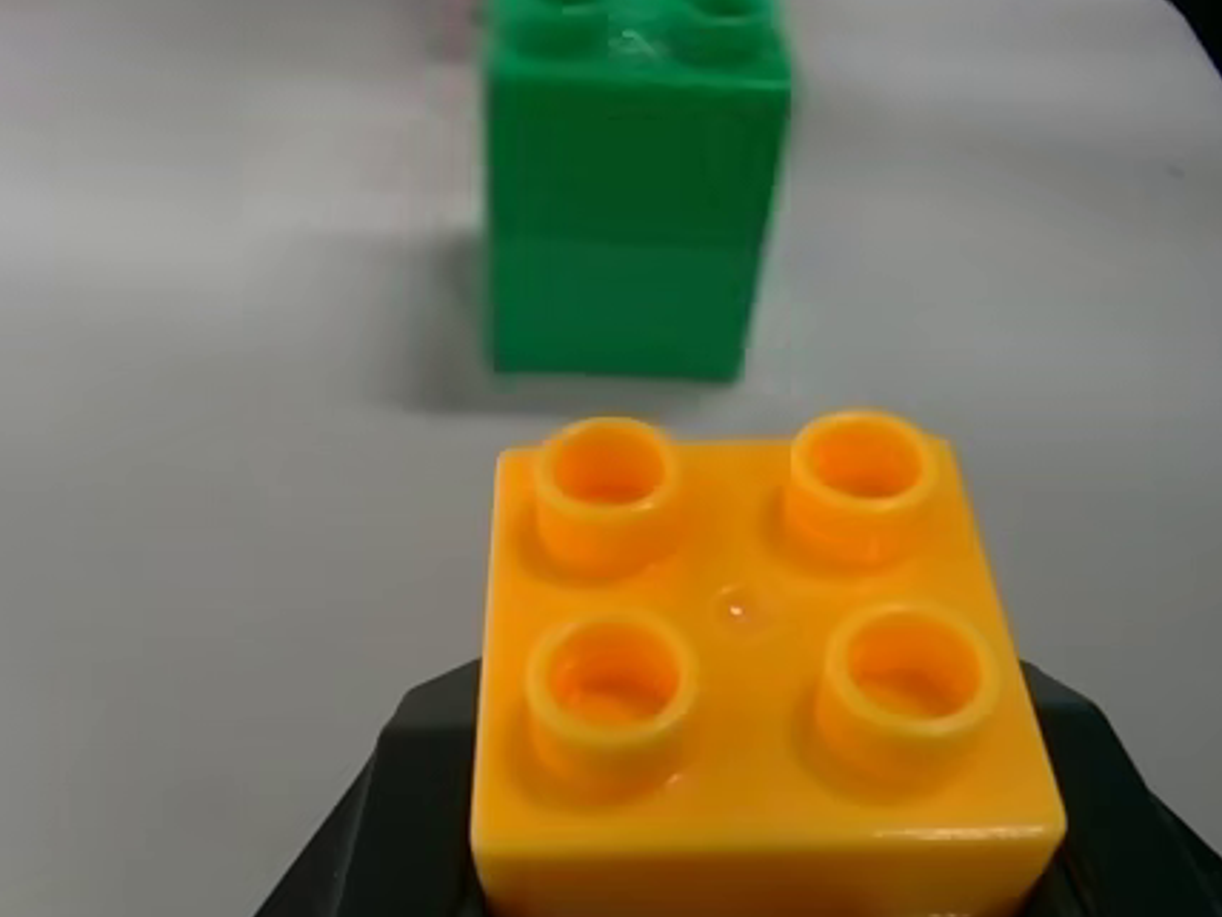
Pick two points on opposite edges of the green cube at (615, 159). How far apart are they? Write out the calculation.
Actual size ≈ 3.1 cm
Edge pixels: (483, 159), (780, 159)
Apparent size = 780 - 483 = 297 px
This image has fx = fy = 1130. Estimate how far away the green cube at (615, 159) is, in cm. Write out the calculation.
Distance from the camera = focal length * actual size / apparent size = 1130 * 3.1 / 297 = 11.8 cm
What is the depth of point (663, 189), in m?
0.120
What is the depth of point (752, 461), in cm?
8.1
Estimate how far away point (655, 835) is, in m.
0.063
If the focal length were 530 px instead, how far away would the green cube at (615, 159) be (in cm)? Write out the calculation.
Distance from the camera = focal length * actual size / apparent size = 530 * 3.1 / 297 = 5.5 cm
